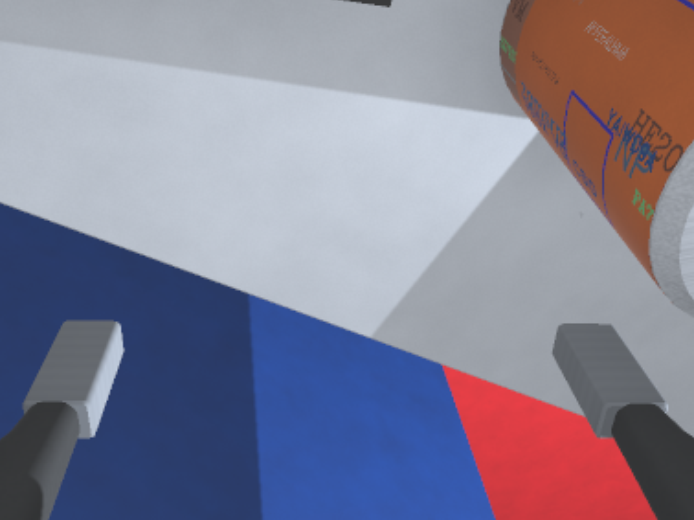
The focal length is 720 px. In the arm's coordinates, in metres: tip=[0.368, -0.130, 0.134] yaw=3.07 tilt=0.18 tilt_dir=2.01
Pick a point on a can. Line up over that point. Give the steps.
Can: pixel (663, 96)
Where the gripper would land: (287, 74)
Gap right in the picture ≈ 0.071 m
Gap up in the picture ≈ 0.031 m, ignoring height (the point only appears below the landing spot because of the viewpoint)
Picture right, in the arm's axes = (cos(yaw), sin(yaw)) = (cos(3.07), sin(3.07)) = (-0.997, 0.072)
Picture up, in the arm's axes = (-sin(yaw), cos(yaw)) = (-0.072, -0.997)
Move = gap right × picture right + gap up × picture up = 0.071 × (-0.997, 0.072) + 0.031 × (-0.072, -0.997) = (-0.073, -0.026) m
New position = tip + move = (0.368, -0.130) + (-0.073, -0.026) = (0.295, -0.156) m
Length of the move = √((-0.073)² + (-0.026)²) = 0.077 m
Lined up before the move (within 0.02 m)? 0.077 ≥ 0.02, so no
